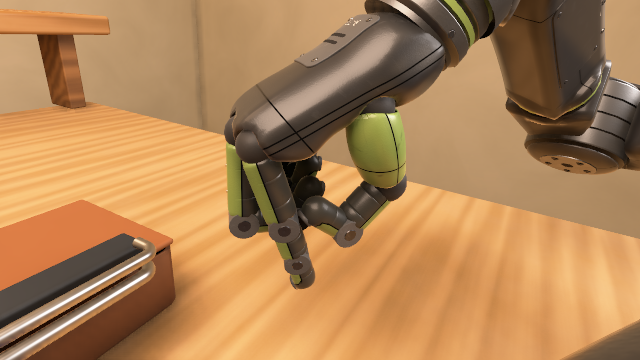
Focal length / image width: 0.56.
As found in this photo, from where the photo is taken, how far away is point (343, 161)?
1.978 m

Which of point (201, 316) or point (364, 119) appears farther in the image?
point (201, 316)

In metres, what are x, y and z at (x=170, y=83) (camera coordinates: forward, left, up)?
(2.104, 0.857, 0.553)

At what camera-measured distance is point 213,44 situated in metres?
2.149

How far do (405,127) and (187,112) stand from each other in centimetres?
133.9

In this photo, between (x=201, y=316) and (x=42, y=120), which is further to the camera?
(x=42, y=120)

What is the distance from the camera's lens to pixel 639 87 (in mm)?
368

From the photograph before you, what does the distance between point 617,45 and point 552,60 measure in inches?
56.19

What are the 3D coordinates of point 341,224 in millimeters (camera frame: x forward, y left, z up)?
(193, -11, -23)

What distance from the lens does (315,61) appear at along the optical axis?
0.542 ft

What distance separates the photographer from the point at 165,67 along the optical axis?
6.721ft

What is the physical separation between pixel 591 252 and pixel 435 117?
127.6cm

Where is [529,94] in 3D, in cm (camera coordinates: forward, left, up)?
(30.8, -17.6, 7.2)

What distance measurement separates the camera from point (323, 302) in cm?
35.1

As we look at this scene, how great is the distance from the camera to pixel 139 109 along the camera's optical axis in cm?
197.0

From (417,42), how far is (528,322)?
1.010 feet

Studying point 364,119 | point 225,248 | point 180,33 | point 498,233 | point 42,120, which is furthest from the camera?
point 180,33

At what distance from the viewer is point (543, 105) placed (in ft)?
1.010

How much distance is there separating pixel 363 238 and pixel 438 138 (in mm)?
1356

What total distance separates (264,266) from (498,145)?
1.468 meters

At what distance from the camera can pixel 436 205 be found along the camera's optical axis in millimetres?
563

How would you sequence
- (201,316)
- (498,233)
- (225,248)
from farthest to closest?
1. (498,233)
2. (225,248)
3. (201,316)

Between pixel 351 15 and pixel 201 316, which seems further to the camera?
pixel 351 15
